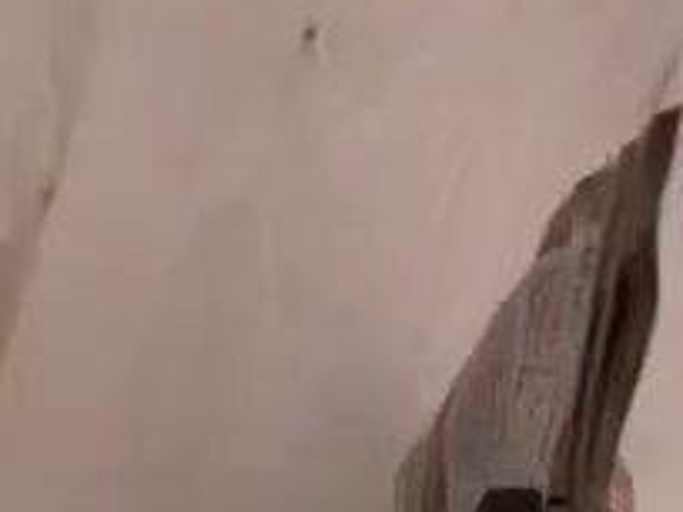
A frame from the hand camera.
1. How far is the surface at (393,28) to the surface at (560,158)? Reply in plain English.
Taking depth into account, the surface at (393,28) and the surface at (560,158) are 0.051 metres apart.
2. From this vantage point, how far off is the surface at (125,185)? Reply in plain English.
In camera coordinates, the surface at (125,185) has a depth of 0.266 metres.
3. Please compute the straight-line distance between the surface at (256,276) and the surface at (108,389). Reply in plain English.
The segment joining the surface at (256,276) and the surface at (108,389) has a length of 0.043 metres.
